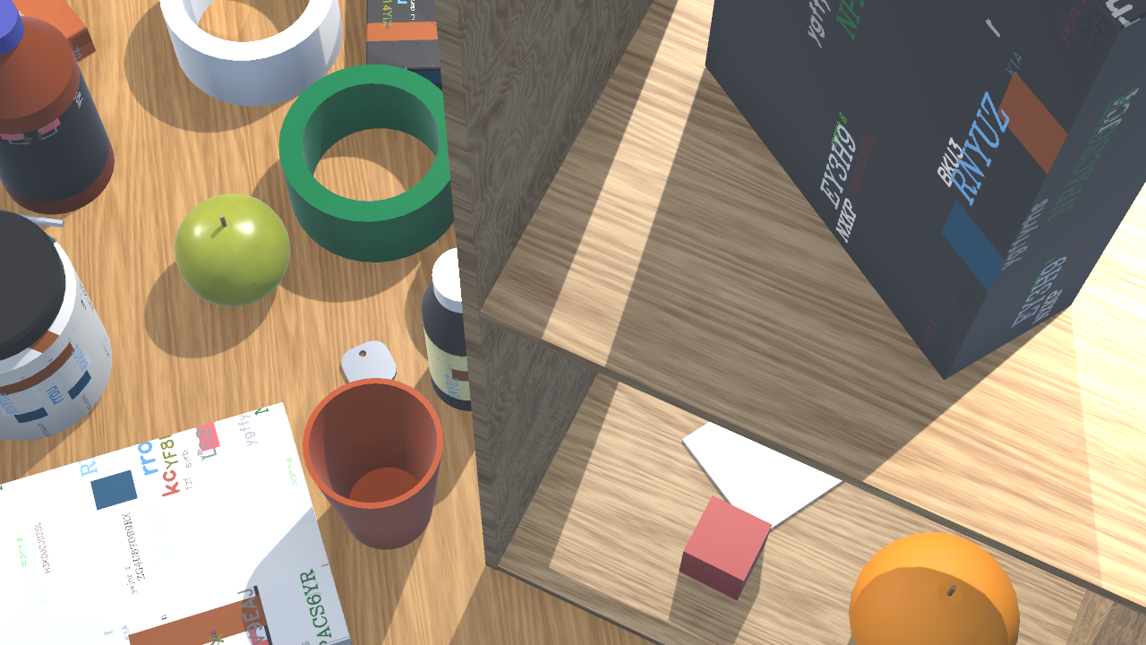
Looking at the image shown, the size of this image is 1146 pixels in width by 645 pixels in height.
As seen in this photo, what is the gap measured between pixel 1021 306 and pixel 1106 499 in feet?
0.247

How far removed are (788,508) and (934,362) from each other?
1.018 feet

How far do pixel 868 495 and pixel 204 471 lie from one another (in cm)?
35.2

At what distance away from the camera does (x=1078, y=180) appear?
0.542 metres

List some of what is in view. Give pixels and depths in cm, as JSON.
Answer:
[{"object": "key", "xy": [370, 363], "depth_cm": 99.1}]

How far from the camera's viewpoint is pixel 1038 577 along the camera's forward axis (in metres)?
0.940

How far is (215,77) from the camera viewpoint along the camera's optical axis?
3.423ft

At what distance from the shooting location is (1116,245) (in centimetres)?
68.0

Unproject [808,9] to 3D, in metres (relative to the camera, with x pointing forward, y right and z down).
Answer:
(0.605, 0.079, -0.105)

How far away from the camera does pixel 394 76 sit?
3.341ft

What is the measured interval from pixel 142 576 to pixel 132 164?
25.7cm

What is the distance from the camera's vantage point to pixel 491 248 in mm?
641

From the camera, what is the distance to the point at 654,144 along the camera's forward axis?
696mm

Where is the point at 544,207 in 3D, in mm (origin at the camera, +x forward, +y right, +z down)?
(683, -11, -44)

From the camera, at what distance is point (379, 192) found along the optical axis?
40.99 inches

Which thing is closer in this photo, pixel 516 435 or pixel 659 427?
pixel 516 435

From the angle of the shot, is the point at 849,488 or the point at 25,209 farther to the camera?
the point at 25,209

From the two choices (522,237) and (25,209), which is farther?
(25,209)
